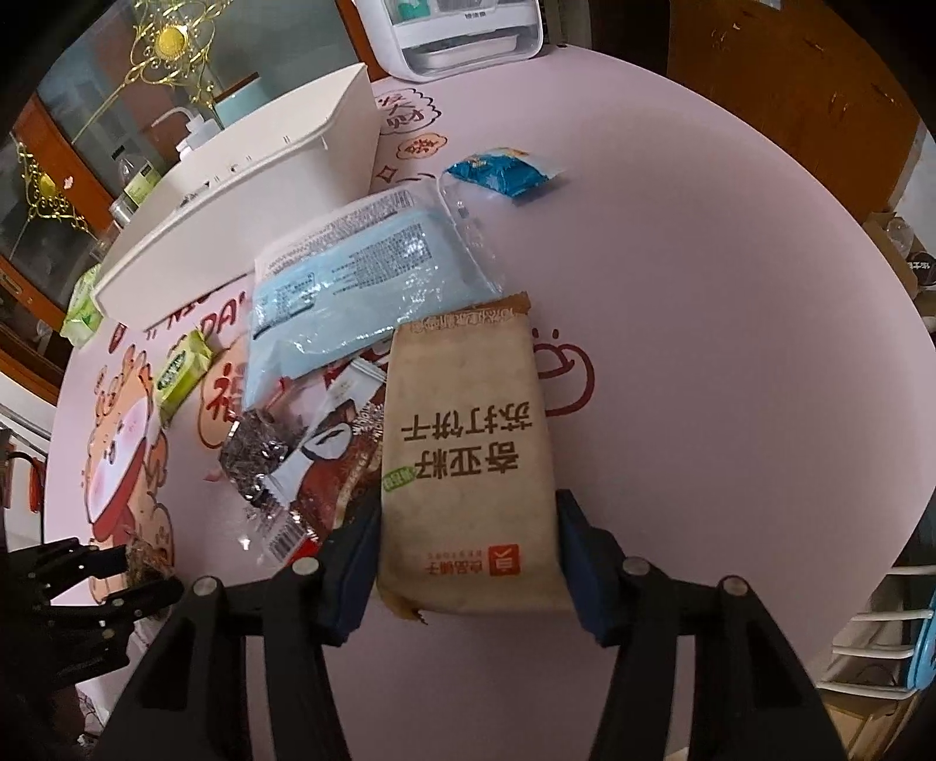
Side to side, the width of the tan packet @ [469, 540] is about 55 millimetres.
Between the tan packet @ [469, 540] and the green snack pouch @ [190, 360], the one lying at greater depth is the green snack pouch.
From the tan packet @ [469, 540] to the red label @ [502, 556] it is 11 millimetres.
